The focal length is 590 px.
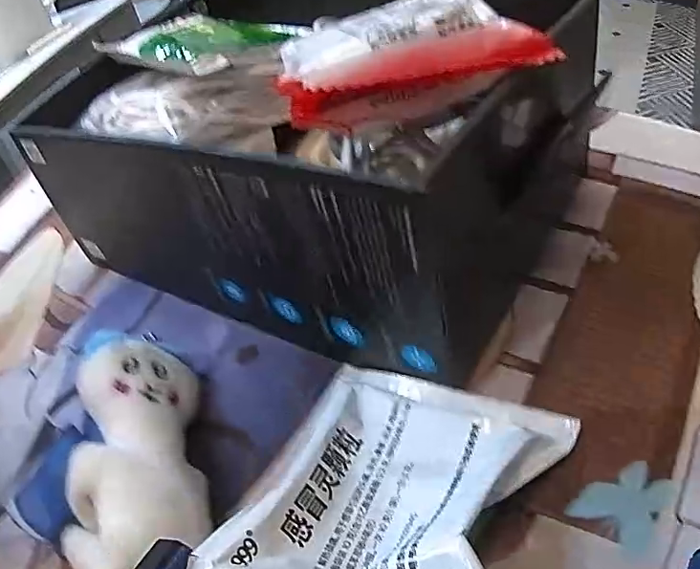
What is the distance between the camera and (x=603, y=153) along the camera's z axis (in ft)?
0.72

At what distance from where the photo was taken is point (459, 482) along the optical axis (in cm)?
12.7

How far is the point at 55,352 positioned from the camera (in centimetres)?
21.2

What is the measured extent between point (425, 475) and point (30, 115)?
0.19 m

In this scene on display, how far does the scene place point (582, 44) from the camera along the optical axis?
6.25 inches

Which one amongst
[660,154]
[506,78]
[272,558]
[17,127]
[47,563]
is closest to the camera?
[272,558]

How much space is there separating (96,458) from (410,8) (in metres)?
0.14

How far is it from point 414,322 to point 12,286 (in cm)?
21.5

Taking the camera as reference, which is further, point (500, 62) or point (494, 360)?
point (494, 360)

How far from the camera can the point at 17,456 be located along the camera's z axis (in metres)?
0.18

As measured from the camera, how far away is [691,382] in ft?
0.47

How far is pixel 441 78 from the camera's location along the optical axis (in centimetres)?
12.8

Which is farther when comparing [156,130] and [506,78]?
[156,130]

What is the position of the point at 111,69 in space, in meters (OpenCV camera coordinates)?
(-0.101, -0.092, 0.219)

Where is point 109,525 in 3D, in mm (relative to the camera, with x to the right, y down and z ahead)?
(-60, 54, 124)

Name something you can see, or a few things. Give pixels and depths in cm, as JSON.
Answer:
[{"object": "silver medicine pouch", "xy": [387, 526], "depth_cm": 12.1}, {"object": "plush", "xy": [141, 451], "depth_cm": 14.1}]

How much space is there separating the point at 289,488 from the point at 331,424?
24mm

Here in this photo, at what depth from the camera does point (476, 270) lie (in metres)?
0.14
